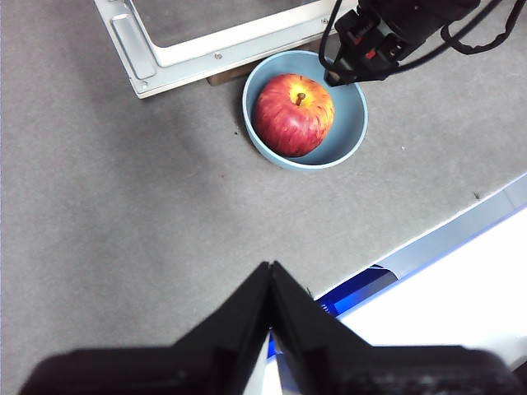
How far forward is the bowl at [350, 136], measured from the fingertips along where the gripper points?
Close to 9.5 in.

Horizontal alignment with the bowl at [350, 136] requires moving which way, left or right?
Should be right.

